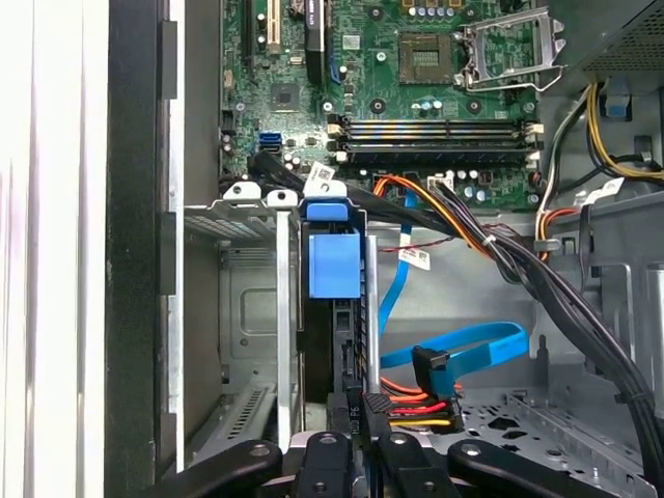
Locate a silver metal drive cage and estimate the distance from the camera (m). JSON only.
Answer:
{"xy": [243, 312], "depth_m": 0.320}

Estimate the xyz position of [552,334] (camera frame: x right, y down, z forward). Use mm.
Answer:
(146, 52, 269)

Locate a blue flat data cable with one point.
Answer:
(458,342)

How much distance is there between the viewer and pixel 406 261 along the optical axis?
26.2 centimetres

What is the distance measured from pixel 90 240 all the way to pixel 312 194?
24.2cm

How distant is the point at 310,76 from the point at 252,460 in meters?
0.250

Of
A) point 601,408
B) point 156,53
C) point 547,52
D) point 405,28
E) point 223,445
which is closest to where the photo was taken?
point 156,53

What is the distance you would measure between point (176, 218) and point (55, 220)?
233mm

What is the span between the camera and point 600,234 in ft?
0.819

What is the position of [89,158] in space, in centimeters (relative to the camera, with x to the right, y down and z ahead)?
(-19.4, -7.8, 32.9)

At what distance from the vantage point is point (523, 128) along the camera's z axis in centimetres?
30.3

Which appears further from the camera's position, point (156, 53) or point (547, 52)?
point (547, 52)

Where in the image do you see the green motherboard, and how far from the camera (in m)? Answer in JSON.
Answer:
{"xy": [415, 82], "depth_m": 0.316}

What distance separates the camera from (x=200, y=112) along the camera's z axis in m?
0.248

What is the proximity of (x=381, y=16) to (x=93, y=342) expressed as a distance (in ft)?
1.123

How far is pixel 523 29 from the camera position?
0.321 m

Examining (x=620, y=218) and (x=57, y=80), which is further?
(x=57, y=80)

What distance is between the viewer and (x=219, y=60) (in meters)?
0.313

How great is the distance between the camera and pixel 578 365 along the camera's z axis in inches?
10.96

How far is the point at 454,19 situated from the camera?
0.320 m
